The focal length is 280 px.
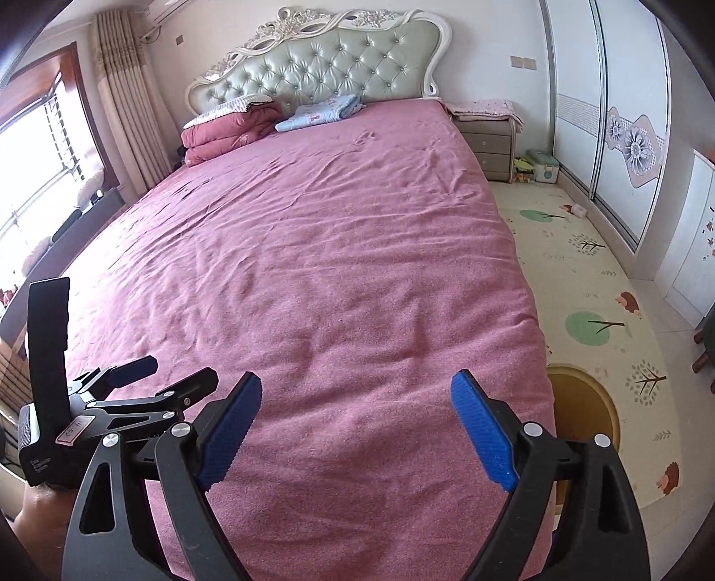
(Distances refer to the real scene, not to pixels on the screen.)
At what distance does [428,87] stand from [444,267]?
1766mm

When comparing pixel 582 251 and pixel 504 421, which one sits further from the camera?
pixel 582 251

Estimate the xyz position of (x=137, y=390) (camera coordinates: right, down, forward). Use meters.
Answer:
(-0.272, 0.112, 0.248)

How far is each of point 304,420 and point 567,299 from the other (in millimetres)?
1053

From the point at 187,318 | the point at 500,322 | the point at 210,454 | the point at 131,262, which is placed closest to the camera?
the point at 210,454

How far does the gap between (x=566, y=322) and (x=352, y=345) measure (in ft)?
2.966

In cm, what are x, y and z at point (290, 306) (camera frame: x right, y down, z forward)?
(-7.2, 0.7, 29.8)

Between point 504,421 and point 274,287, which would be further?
point 274,287

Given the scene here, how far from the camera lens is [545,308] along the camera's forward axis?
817mm

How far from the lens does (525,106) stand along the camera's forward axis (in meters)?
1.325

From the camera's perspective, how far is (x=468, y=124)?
130.5 centimetres

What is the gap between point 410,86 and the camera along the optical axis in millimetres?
1373

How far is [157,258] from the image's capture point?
1.669 ft

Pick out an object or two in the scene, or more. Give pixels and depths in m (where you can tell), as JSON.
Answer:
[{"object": "nightstand", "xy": [490, 142], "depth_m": 1.342}, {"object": "folded red quilt", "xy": [228, 131], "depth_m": 1.349}, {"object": "round yellow container", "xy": [580, 402], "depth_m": 0.405}, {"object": "play mat", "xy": [593, 290]}, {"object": "folded blue cloth", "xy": [321, 112], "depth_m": 1.374}, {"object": "tufted headboard", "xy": [321, 62]}]

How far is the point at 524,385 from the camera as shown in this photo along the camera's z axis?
0.186m

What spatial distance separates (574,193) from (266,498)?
2002 millimetres

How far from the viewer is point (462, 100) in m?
1.452

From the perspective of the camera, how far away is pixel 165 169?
182.7 centimetres
